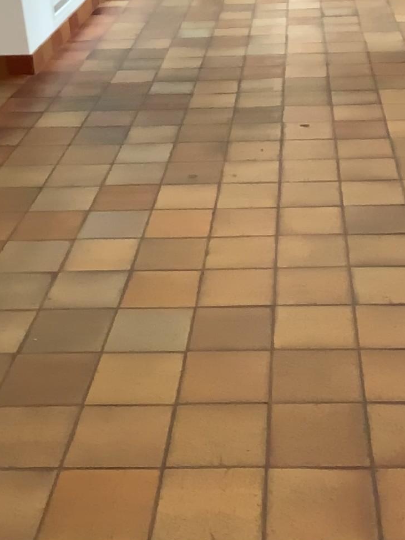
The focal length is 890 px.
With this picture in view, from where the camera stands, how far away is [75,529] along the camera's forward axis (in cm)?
204

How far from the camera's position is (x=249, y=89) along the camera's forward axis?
15.6 ft

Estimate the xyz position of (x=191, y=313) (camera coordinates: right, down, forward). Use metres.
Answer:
(-0.03, 0.14, 2.83)

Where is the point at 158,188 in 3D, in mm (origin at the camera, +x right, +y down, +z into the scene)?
(-185, -340, 3710)

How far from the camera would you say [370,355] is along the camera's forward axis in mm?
2562

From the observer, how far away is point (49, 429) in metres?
2.36

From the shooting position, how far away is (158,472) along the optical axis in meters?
2.19

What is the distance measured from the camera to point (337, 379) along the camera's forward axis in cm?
247

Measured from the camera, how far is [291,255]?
312 cm

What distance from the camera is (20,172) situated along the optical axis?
398 cm

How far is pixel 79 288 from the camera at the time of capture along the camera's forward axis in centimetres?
301

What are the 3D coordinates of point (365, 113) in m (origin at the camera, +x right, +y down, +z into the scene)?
(0.81, -0.78, 4.36)
